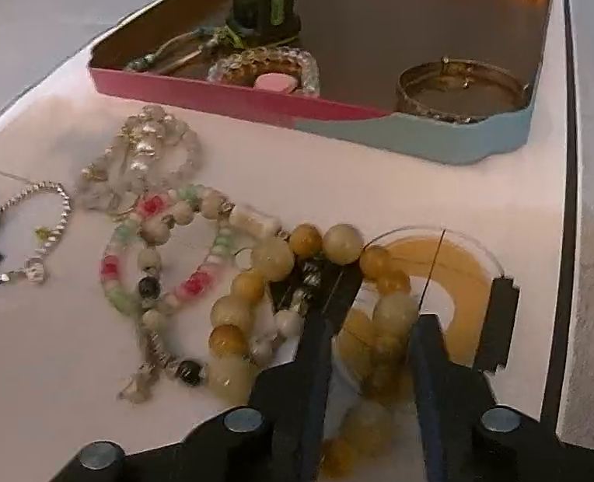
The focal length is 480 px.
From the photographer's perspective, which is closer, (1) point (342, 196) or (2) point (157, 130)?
(1) point (342, 196)

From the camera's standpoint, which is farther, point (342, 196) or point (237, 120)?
point (237, 120)

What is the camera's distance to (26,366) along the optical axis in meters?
0.139

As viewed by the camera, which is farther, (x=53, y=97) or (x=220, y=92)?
(x=53, y=97)

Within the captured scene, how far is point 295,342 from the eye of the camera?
135mm

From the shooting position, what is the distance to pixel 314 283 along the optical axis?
145 mm

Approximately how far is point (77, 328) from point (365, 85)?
16.7 cm

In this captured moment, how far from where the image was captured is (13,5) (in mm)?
457

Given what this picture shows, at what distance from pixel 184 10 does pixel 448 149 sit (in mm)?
236

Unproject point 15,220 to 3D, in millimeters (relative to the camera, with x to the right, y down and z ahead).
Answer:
(-127, -6, 188)

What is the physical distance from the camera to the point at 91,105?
0.801 ft

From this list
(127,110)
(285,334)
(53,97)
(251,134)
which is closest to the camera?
(285,334)

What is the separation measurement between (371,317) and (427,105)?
108mm

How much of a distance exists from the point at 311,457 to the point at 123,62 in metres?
0.269

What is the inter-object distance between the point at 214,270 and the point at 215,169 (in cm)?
5.3

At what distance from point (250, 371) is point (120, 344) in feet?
0.153

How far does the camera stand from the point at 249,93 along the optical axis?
19.9cm

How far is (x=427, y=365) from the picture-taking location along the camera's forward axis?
0.094 m

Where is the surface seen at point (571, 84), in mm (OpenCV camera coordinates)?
(140, -80, 208)

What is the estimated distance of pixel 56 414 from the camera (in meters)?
0.127

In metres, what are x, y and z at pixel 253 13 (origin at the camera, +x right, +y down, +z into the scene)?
(-0.028, -0.129, 0.252)

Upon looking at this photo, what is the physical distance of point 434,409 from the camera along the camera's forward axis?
8.1 cm

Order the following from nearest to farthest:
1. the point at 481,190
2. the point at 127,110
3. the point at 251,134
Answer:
the point at 481,190
the point at 251,134
the point at 127,110
